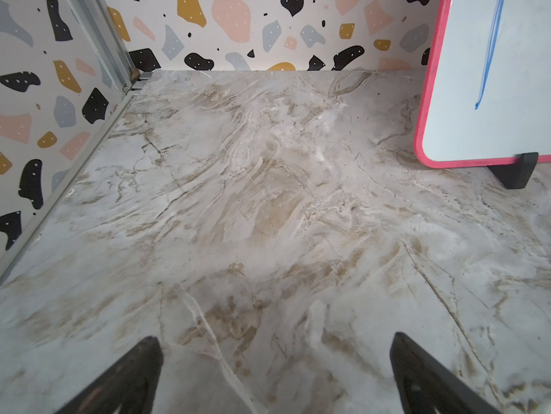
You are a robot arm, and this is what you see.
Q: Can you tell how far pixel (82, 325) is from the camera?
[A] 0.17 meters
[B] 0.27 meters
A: [A]
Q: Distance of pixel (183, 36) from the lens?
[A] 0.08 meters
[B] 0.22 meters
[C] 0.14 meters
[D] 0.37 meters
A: [D]
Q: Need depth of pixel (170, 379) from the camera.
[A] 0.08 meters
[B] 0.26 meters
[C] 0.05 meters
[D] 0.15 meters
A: [D]
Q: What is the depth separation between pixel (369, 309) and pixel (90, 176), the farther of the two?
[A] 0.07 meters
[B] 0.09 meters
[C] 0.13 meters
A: [B]
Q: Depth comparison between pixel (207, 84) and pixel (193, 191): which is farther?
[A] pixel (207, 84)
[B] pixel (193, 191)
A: [A]
